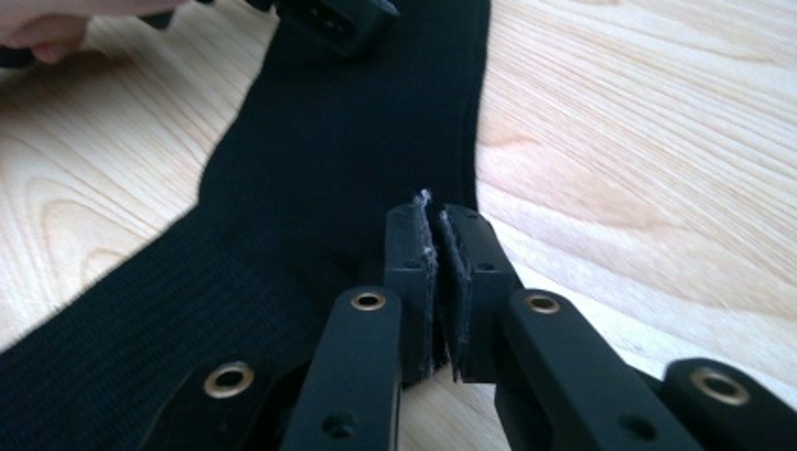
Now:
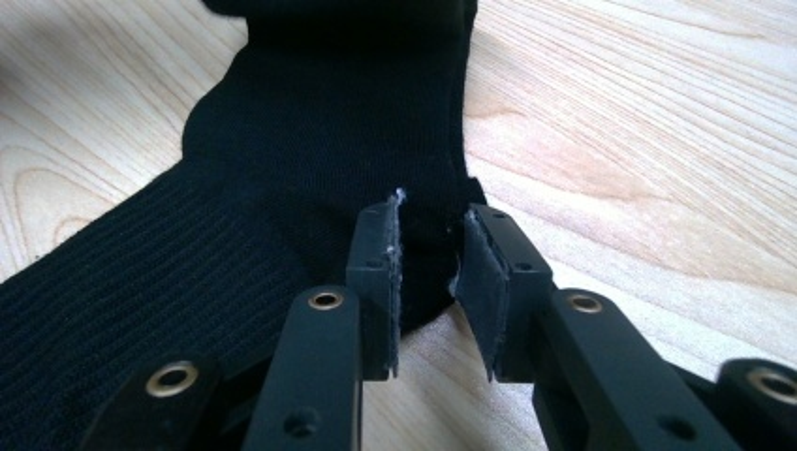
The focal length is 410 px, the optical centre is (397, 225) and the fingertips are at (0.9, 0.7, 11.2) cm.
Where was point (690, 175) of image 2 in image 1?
[705, 203]
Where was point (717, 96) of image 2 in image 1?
[728, 122]
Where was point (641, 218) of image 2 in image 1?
[658, 248]
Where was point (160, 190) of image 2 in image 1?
[177, 238]
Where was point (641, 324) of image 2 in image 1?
[660, 354]
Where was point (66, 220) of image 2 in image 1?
[94, 253]
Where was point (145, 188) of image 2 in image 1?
[164, 235]
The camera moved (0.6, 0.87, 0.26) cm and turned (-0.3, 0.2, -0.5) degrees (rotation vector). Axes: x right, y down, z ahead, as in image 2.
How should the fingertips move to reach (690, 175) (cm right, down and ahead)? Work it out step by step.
Same point in image 1: (705, 203)
Lens distortion: small
Corrected for the turn = (705, 203) rotated by (0.3, -0.2, 0.5) degrees = (703, 204)
Disparity in y = 204 - 175 = 29 px
Pixels from centre = 204 - 225 = -21 px
Depth = (focal length × move down - pixels from centre × move ahead) / disparity = (410 × 0.87 - (-21) × 0.26) / 29 = (356.7 - (-5.46)) / 29 = 362.16 / 29 = 12.5 cm
Right of the camera = (x - centre x) × depth / focal length = (690 - 397) × 12.5 / 410 = 8.9 cm
Down from the camera = (y - centre y) × depth / focal length = (175 - 225) × 12.5 / 410 = -1.5 cm
Offset = (right, down, depth) - fingertips = (8.9, -1.5, 12.5) - (0.9, 0.7, 11.2) = (8.0, -2.2, 1.3) cm
Is that point where the fingertips would close? no
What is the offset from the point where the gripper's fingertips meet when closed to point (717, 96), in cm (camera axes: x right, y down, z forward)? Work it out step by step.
Same point in image 1: (728, 122)
Lens distortion: small
Corrected for the turn = (728, 122) rotated by (0.3, -0.2, 0.5) degrees = (727, 123)
Disparity in y = 123 - 96 = 27 px
Pixels from centre = 123 - 225 = -102 px
Depth = (focal length × move down - pixels from centre × move ahead) / disparity = (410 × 0.87 - (-102) × 0.26) / 27 = (356.7 - (-26.52)) / 27 = 383.22 / 27 = 14.2 cm
Right of the camera = (x - centre x) × depth / focal length = (717 - 397) × 14.2 / 410 = 11.1 cm
Down from the camera = (y - centre y) × depth / focal length = (96 - 225) × 14.2 / 410 = -4.5 cm
Offset = (right, down, depth) - fingertips = (11.1, -4.5, 14.2) - (0.9, 0.7, 11.2) = (10.2, -5.2, 3.0) cm
Is that point where the fingertips would close? no
